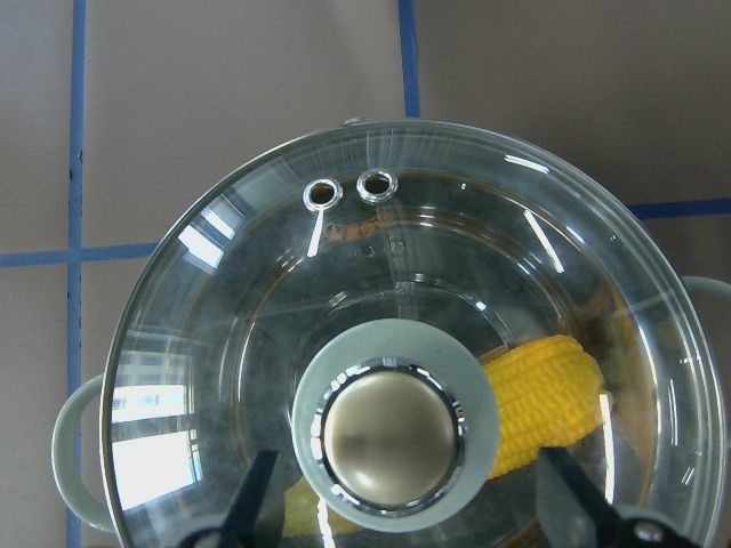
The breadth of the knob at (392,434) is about thirty-eight millimetres.
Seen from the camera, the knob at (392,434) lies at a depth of one hundred fifty millimetres.
